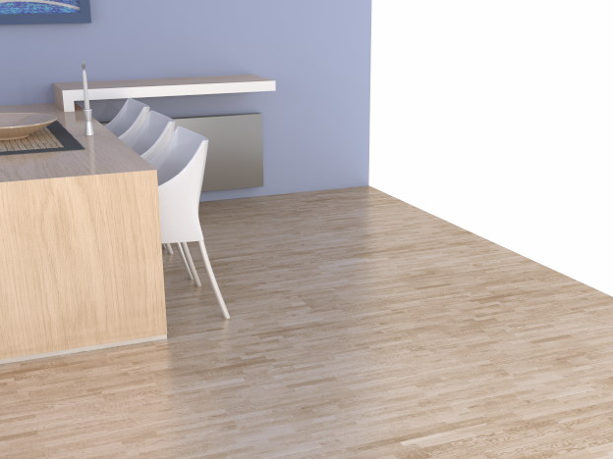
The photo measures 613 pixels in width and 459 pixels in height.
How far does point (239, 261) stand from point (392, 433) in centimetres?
202

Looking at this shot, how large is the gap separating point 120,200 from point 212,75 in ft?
8.46

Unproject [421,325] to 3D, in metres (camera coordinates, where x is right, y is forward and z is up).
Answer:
(0.50, 3.76, -0.42)

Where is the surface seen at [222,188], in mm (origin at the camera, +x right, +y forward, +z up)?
(-571, 5962, 275)

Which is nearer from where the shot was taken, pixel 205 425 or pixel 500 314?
pixel 205 425

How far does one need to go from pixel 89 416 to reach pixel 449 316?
1.66 metres

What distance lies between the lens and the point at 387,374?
3278 millimetres

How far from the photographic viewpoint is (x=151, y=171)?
344 cm

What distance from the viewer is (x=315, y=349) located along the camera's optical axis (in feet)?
11.5

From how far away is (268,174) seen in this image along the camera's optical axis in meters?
6.15

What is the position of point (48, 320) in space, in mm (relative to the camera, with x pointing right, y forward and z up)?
(-1016, 3429, -359)

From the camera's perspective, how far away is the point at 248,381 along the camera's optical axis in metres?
3.23

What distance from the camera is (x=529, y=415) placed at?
2944 mm

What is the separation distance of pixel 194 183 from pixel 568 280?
195 cm

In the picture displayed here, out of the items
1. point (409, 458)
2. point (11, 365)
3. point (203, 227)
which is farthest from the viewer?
point (203, 227)

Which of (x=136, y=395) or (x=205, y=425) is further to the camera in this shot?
(x=136, y=395)

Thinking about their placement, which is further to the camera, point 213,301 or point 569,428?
point 213,301

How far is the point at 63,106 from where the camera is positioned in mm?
5099

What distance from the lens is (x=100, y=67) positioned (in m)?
5.55

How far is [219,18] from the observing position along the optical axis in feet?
18.9

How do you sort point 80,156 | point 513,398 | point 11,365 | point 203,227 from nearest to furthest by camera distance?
1. point 513,398
2. point 11,365
3. point 80,156
4. point 203,227

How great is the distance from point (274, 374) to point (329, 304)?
794 mm

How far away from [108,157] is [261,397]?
1285 mm
